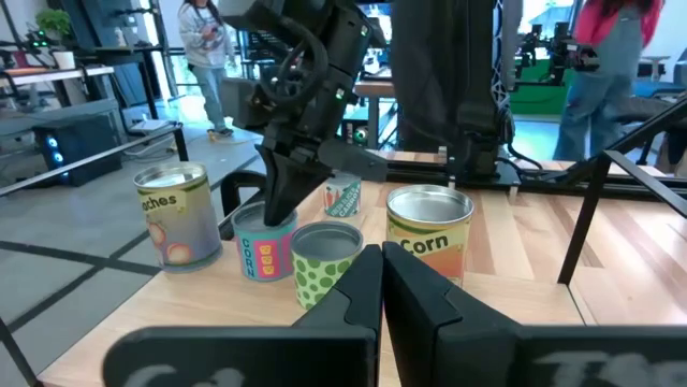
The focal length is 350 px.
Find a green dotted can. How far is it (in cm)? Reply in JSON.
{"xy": [326, 267], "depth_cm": 28.2}
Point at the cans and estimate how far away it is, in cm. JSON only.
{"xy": [422, 239], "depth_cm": 25.7}
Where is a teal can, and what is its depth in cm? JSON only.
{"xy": [258, 255], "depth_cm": 33.1}
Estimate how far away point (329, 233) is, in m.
0.319
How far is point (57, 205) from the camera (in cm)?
242.3
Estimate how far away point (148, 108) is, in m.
3.748
